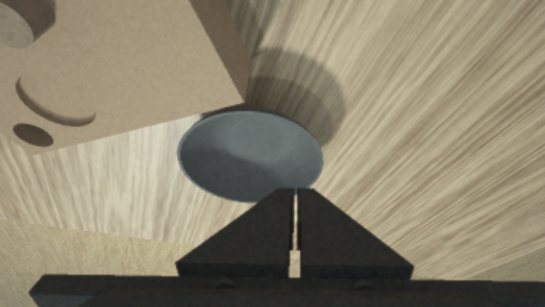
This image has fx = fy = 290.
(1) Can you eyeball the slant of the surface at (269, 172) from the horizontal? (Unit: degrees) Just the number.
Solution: 40
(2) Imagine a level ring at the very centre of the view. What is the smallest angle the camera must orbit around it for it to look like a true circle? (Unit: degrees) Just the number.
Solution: 49
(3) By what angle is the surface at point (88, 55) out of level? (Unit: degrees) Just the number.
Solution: 0
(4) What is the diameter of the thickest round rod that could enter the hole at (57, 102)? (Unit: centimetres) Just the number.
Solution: 5
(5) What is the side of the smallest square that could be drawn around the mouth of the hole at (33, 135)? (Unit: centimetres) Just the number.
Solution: 3
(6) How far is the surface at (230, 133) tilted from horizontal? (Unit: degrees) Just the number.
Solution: 1
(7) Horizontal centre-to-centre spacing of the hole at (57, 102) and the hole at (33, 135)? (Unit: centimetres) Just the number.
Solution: 5
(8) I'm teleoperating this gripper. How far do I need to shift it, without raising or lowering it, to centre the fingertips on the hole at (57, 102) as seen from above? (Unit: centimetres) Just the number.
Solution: 17
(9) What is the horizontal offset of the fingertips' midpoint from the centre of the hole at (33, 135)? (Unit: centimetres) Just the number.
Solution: 21
